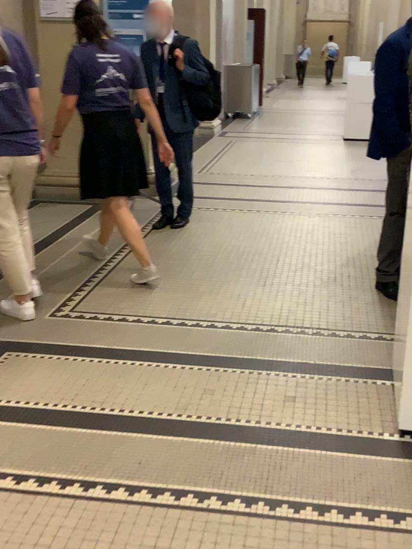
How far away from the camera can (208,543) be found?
201cm

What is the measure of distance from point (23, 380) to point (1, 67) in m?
1.48

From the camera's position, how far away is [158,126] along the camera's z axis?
168 inches

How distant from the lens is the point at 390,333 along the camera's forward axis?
346cm

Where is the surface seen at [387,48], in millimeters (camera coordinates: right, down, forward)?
(1019, -1271, 3673)

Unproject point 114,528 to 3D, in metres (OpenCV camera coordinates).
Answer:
(-0.28, 0.78, 2.08)

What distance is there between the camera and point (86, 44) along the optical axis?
3.80 meters

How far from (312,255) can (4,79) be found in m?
2.35

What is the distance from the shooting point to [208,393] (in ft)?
9.42

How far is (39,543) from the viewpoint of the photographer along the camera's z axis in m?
2.03

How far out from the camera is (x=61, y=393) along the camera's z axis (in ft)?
9.39

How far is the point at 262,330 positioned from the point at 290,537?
1582 mm

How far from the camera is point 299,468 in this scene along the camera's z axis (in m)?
2.33

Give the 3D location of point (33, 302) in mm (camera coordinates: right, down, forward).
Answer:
(-950, 153, 3723)

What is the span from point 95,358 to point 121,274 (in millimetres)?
1162

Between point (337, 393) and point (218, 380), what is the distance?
1.74 ft

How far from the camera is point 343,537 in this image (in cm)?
201
